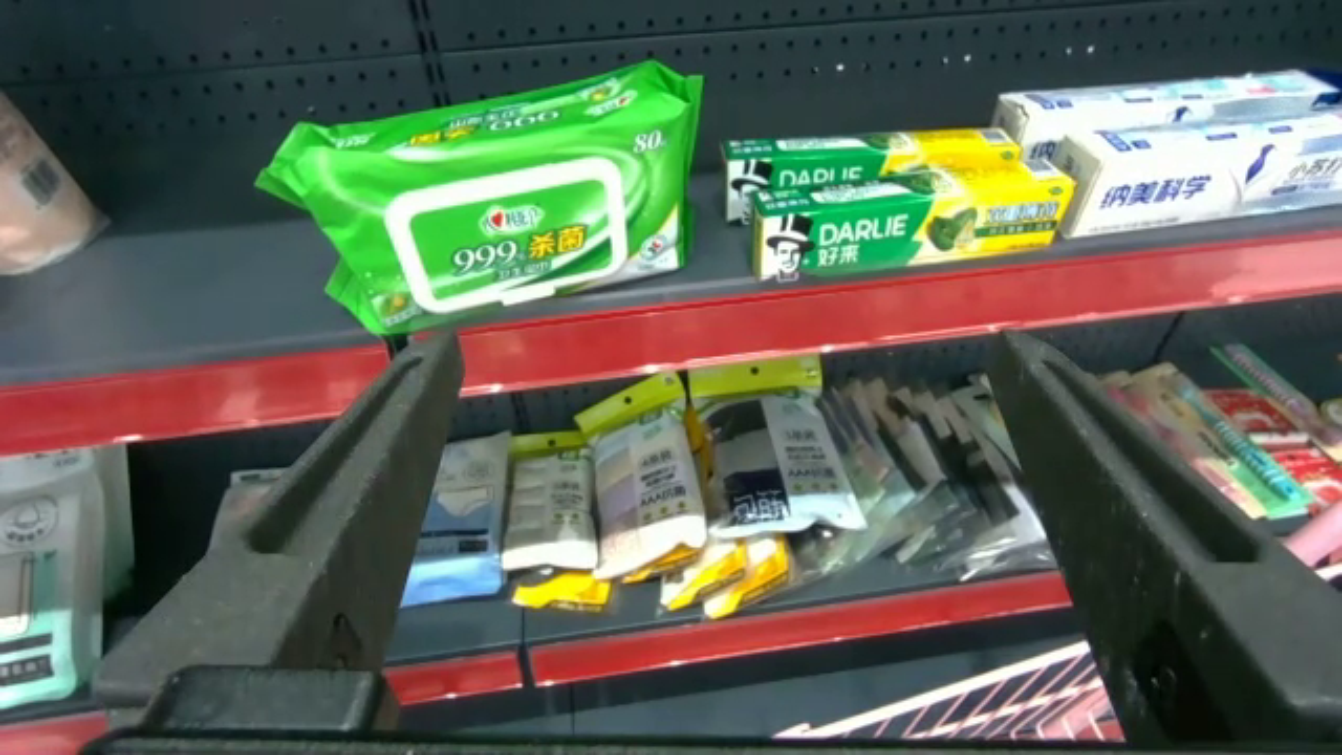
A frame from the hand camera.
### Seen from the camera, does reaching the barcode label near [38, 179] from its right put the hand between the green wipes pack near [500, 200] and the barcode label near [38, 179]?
Yes

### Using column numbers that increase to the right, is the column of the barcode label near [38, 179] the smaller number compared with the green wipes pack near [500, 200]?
Yes

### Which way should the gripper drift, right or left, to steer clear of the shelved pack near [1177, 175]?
Left

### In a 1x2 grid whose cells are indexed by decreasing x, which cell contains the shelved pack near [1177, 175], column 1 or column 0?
Column 0

